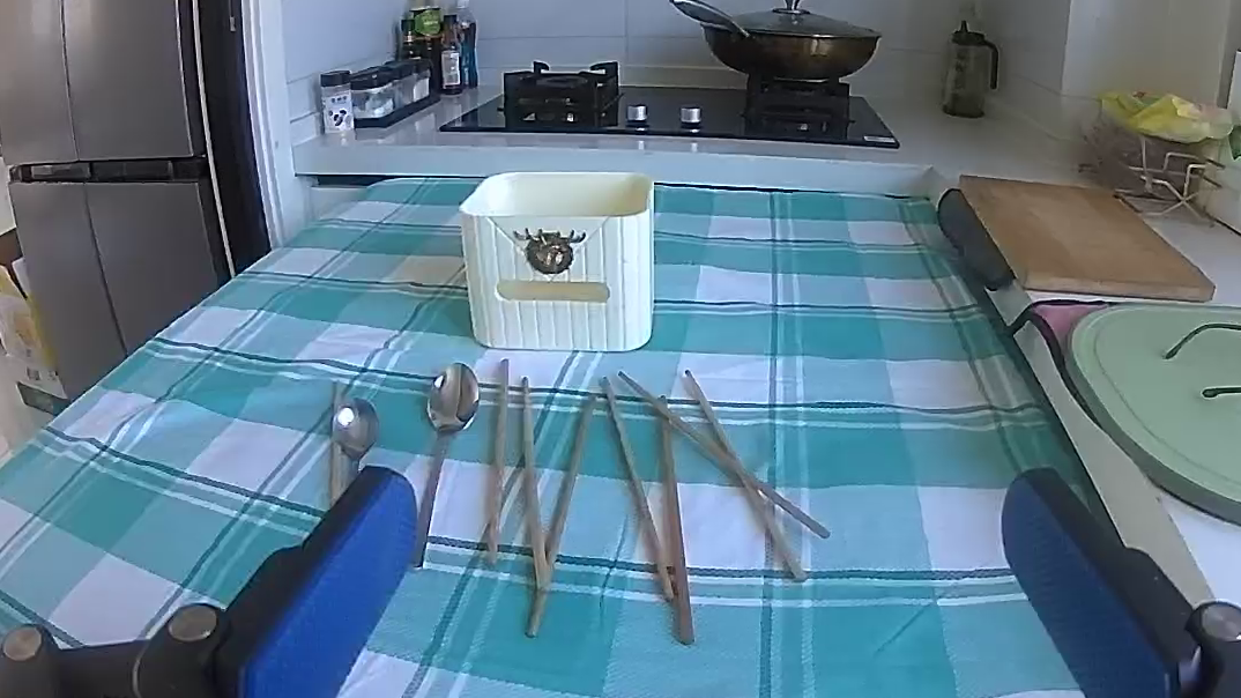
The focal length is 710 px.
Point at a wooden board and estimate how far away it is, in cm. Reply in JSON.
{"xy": [1075, 239], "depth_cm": 67.6}
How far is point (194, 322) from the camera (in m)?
0.616
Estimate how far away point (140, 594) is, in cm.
29.7
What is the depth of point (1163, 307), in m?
0.532
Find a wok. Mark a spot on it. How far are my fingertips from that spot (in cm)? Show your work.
Where the fingertips would meet: pixel (712, 456), depth ≈ 12.9 cm
Wok: pixel (786, 42), depth ≈ 111.4 cm
Forward = object depth − fingertip depth = 111.4 − 12.9 = 98.5 cm
Right of the fingertips ≈ 12.8 cm
Down from the fingertips ≈ -39.1 cm
Total distance = √(forward² + right² + down²) = √(98.5² + 12.8² + (-39.1)²) = 106.7 cm
